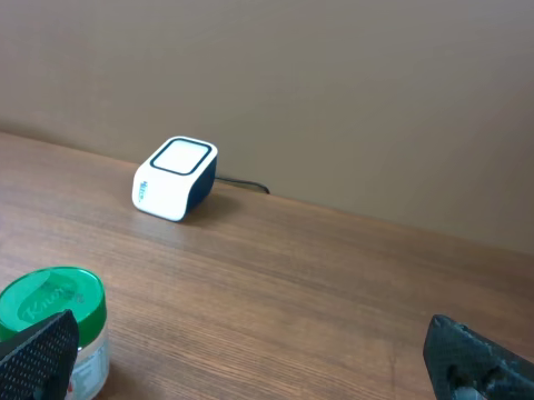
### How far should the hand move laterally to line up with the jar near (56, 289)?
13.5 cm to the left

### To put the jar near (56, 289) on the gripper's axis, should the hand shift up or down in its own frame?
Down

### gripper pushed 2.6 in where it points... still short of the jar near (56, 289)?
Yes

